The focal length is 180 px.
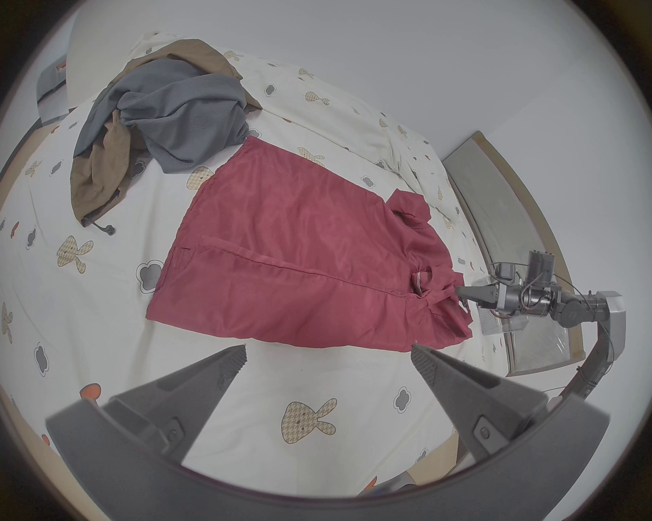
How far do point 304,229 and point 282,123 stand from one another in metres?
0.38

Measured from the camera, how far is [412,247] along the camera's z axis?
0.39 m

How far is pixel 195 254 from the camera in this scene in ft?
0.61

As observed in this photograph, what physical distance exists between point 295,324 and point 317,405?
0.12 metres

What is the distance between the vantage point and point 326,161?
1.384 feet

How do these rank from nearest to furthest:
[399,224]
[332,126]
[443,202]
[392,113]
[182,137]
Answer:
[182,137] → [399,224] → [332,126] → [443,202] → [392,113]

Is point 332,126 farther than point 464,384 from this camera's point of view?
Yes

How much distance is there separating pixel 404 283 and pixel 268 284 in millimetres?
264

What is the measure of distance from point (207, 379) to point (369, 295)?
24.7 cm

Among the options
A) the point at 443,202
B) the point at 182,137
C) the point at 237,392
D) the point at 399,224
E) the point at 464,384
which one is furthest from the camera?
the point at 443,202

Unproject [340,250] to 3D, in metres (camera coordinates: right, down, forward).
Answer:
(0.027, -0.020, 0.305)

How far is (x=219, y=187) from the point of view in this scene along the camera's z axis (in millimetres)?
250

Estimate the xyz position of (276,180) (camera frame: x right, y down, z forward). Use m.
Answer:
(-0.091, -0.151, 0.305)

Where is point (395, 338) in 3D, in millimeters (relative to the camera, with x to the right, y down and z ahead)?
(116, 127, 269)

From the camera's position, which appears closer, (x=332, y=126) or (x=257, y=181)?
(x=257, y=181)

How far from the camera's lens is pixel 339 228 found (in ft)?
1.06

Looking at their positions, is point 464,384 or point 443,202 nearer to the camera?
point 464,384

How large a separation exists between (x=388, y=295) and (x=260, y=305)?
213mm

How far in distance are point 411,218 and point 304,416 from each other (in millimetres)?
435

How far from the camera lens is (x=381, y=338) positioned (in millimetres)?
252

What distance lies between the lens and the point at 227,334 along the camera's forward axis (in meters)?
0.17

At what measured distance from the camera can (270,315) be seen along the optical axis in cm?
19.4

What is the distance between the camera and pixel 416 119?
821 millimetres
